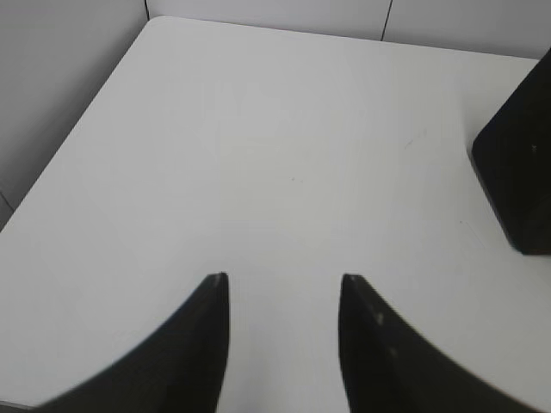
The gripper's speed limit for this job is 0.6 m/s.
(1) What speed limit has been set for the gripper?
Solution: 0.6 m/s
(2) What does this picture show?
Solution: It shows a mostly bare white surface with two dark gripper fingers at the bottom and part of a black object at the right edge.
(3) How much distance lies between point [205, 379] and the point at [521, 164], point to point?
Solution: 16.1 inches
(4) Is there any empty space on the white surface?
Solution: Yes, most of the white surface is empty.
(5) For this image, determine the depth of point [351, 372].
Solution: 4.1 inches
(6) Estimate the real-world distance between point [66, 326] and point [393, 158].
Solution: 14.4 inches
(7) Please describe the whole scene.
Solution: A plain white surface fills most of the view, with pale grey areas beyond its left and far edges. Two dark, blurry gripper fingers reach in from the bottom. A black object is partly visible at the right edge.
(8) Taking point [66, 326] as the closer one, how much farther is the point at [521, 164]?
Solution: 3.2 inches
